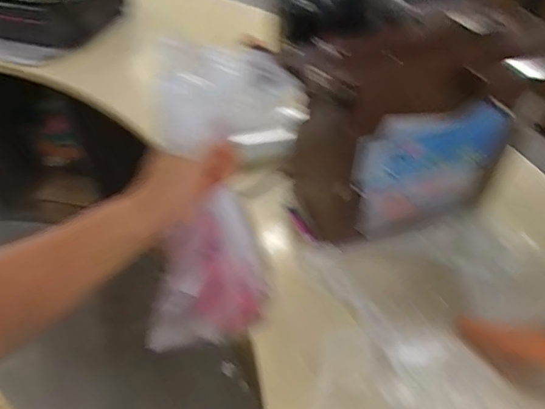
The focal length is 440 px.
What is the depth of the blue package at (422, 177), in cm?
69.6
